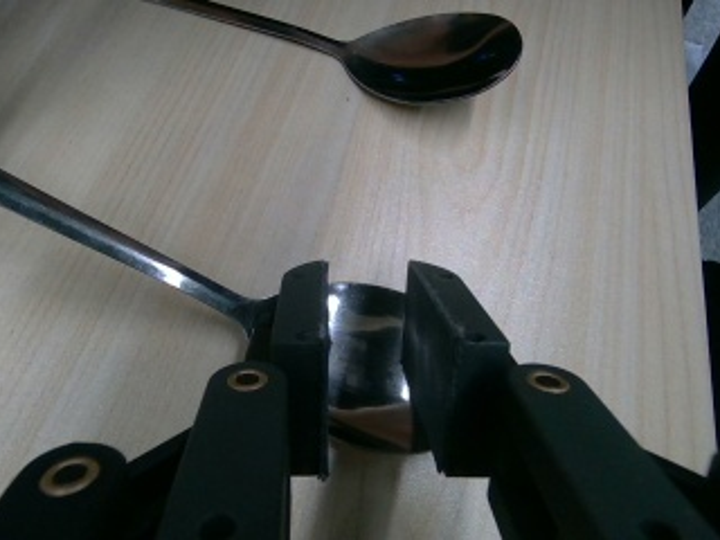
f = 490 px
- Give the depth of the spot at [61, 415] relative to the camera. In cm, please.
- 9.6 centimetres
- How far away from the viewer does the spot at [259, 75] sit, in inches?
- 5.6 inches
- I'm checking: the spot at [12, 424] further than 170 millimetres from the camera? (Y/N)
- N
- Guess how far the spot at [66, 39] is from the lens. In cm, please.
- 13.5 centimetres
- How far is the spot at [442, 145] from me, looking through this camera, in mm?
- 142 millimetres
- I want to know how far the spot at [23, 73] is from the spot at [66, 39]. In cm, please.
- 1.6 centimetres
